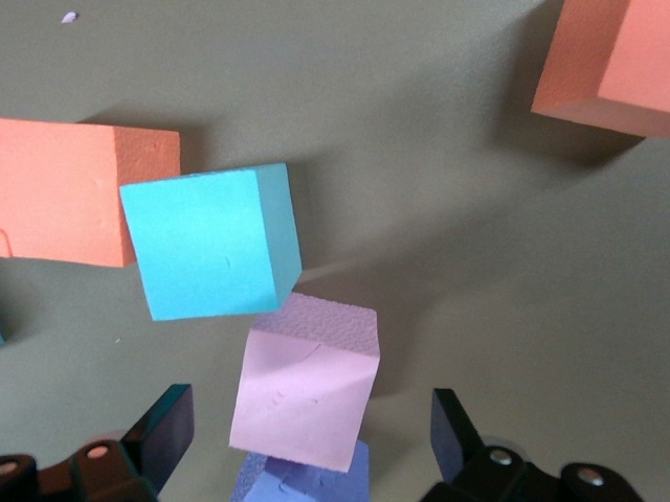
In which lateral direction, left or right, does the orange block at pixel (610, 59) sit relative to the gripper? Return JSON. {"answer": "right"}
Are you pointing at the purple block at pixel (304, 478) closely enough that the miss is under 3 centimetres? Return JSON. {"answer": false}
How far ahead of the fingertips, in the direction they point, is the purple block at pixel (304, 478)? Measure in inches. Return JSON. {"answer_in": 1.6}
